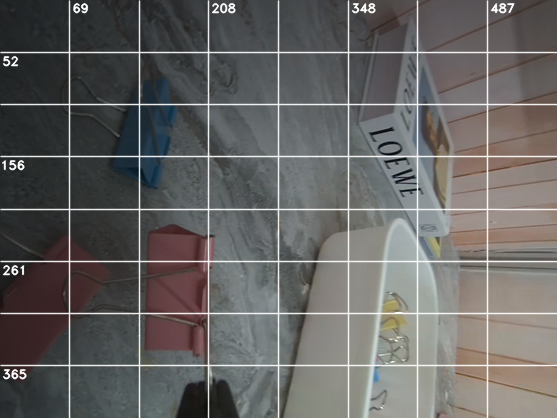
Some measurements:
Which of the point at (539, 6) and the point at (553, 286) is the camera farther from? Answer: I'd go with the point at (553, 286).
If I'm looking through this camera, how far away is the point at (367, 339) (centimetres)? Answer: Looks like 23.3 cm.
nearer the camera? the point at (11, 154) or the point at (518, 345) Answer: The point at (11, 154), by the look of it.
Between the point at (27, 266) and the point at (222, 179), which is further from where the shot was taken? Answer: The point at (222, 179) is the farther one.
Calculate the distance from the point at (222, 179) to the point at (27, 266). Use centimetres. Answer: Around 12.9 cm, point to point.
